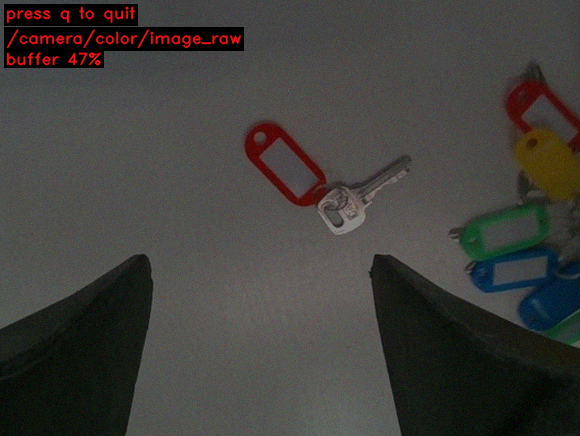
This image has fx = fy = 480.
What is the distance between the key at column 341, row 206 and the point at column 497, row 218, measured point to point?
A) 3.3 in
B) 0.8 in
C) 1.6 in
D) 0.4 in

A) 3.3 in

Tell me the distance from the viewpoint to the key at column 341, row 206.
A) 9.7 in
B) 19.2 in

A) 9.7 in

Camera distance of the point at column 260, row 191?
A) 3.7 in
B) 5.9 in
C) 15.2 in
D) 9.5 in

D) 9.5 in

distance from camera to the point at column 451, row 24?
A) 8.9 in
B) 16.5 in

A) 8.9 in

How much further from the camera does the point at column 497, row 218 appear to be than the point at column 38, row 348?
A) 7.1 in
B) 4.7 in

A) 7.1 in

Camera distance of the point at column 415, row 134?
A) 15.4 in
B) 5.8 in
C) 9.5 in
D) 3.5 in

C) 9.5 in

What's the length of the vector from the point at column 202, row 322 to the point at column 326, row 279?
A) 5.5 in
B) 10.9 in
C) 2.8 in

C) 2.8 in

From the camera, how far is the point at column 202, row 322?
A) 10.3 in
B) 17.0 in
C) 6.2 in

A) 10.3 in

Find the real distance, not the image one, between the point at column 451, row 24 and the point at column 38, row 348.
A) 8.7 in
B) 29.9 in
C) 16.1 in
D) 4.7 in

A) 8.7 in

